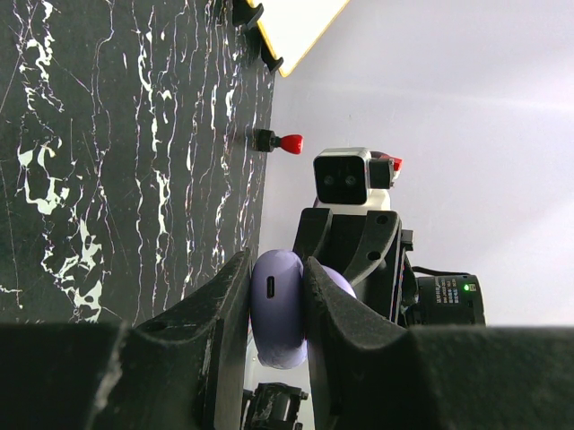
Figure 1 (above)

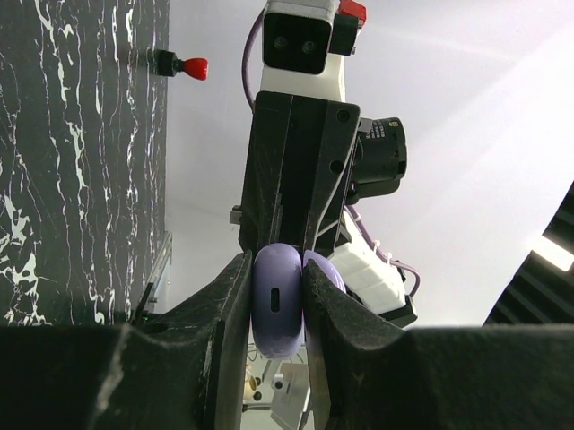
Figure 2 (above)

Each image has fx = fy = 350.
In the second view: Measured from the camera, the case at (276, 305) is 131 mm away.
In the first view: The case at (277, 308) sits 129 mm from the camera.
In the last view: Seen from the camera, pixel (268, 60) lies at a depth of 231 mm.
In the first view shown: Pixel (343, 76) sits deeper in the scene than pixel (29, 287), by 491 mm.
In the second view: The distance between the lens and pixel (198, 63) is 578 mm.
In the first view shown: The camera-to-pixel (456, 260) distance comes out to 698 mm.
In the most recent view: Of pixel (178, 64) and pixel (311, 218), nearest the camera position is pixel (311, 218).
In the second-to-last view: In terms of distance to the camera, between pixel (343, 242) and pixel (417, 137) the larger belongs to pixel (417, 137).
